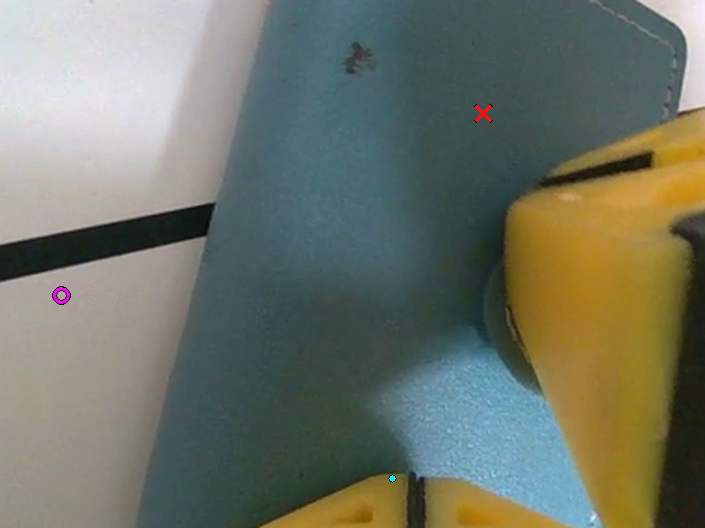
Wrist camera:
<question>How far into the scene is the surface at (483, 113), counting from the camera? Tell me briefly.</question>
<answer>I'd say 9.2 centimetres.</answer>
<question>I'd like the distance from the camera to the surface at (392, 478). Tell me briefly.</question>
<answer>I'd estimate 8.9 centimetres.</answer>
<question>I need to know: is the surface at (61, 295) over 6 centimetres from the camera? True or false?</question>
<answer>True.</answer>
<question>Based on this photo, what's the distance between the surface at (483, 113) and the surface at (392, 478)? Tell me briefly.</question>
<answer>Just about 4.7 centimetres.</answer>
